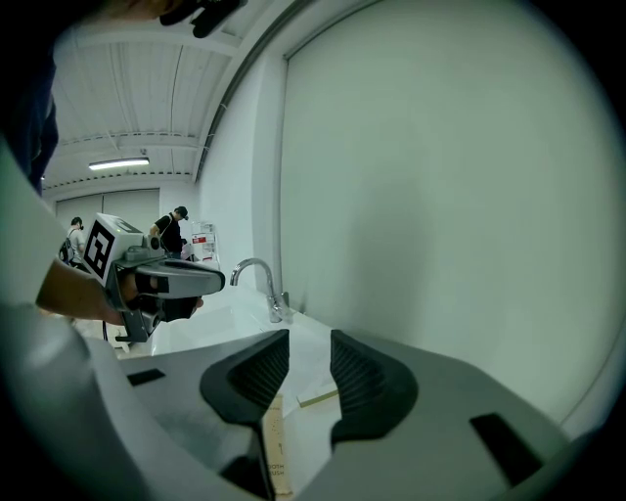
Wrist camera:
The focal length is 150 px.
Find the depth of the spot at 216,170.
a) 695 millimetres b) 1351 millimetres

b

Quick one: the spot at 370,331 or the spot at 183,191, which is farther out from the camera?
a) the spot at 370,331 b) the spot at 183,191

b

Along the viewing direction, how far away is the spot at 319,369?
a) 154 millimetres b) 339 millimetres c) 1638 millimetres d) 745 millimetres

b

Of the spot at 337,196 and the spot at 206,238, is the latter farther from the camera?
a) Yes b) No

a

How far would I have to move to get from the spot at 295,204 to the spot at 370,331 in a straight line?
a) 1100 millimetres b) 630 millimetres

b

